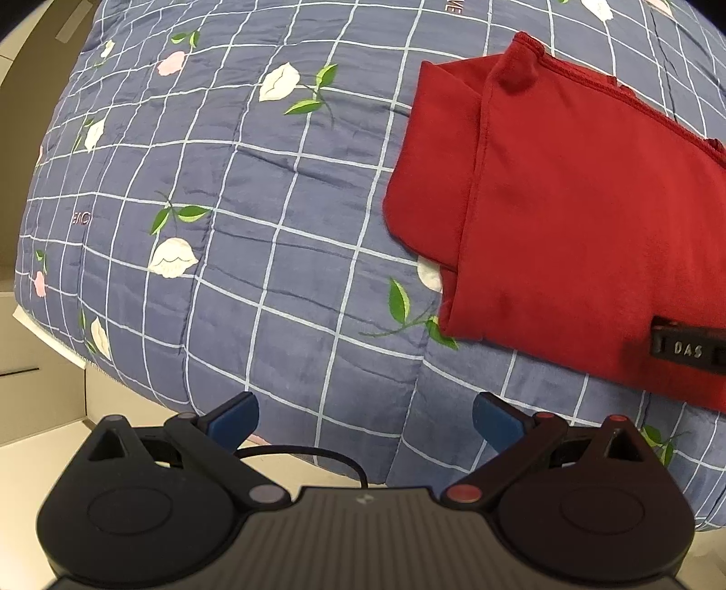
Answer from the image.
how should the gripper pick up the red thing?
pinch a folded edge and lift gently
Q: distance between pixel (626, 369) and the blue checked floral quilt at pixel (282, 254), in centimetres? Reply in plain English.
The estimated distance from the blue checked floral quilt at pixel (282, 254) to pixel (626, 369) is 29.5 cm.
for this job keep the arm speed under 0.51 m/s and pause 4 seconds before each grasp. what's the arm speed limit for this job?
the arm should stay under 0.51 m/s.
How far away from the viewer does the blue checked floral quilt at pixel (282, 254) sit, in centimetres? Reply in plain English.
The distance from the camera to the blue checked floral quilt at pixel (282, 254) is 26.9 cm.
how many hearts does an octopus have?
three hearts
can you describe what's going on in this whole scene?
a folded red cloth is lying on a blue quilted cover with white grid lines and flowers. a black gripper with two blue-padded fingers reaches in from the bottom. there's a brown surface and some pale panels off to the left.
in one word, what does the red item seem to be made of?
fabric
